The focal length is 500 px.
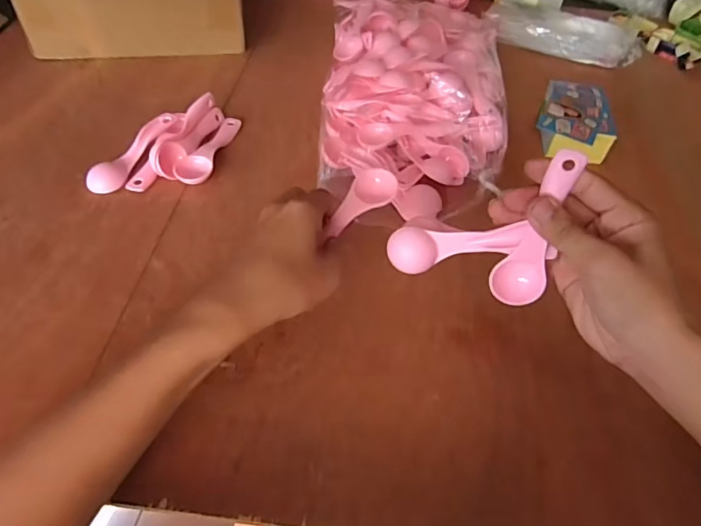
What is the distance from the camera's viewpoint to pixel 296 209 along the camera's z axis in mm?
335

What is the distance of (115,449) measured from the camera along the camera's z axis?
264 millimetres

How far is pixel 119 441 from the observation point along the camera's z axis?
264mm

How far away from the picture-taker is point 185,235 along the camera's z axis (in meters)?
0.45

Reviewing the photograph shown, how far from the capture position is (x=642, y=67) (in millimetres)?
666

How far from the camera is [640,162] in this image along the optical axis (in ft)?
1.80

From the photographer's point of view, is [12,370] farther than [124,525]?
No

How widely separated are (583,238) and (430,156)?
235mm

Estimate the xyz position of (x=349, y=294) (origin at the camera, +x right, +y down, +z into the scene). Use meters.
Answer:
(0.000, 0.024, 0.411)

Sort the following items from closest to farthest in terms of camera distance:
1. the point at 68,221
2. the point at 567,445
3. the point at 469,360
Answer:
the point at 567,445
the point at 469,360
the point at 68,221

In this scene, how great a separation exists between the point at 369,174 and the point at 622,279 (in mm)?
199

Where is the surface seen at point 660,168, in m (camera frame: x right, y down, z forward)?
(0.348, -0.107, 0.548)

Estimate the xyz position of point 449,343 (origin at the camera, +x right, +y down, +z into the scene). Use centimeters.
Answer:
(7.8, 6.2, 39.5)

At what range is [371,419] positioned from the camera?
13.95 inches

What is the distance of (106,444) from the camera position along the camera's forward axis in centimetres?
25.8

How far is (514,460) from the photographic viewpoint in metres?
0.34

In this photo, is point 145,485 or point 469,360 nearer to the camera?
point 145,485

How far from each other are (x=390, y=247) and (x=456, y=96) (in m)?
0.20

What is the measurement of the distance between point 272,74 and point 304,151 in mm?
181

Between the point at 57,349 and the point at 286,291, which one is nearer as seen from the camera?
the point at 286,291

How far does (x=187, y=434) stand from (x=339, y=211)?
0.607ft

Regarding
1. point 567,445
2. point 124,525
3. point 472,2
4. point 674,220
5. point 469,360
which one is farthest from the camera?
point 124,525

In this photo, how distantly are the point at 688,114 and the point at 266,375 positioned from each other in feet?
1.99
